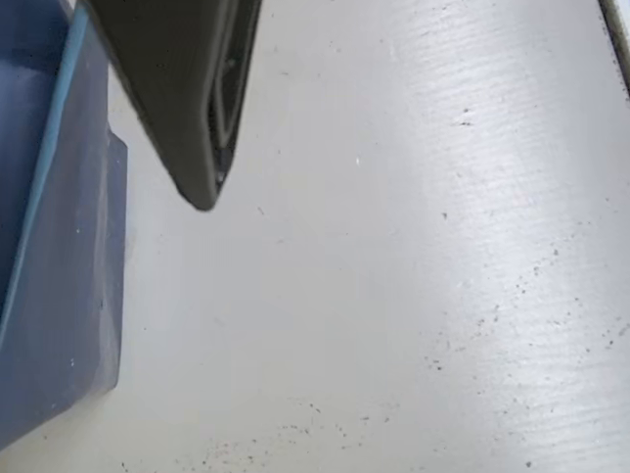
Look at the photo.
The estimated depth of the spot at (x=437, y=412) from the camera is 13.3 inches.
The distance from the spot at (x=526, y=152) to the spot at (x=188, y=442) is 8.6 inches.
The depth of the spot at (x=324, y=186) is 13.8 inches.
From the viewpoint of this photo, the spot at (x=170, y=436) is 12.7 inches away.
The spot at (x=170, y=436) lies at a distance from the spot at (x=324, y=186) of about 5.6 inches.
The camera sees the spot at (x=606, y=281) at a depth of 14.0 inches.
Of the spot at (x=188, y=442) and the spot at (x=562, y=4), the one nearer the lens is the spot at (x=188, y=442).
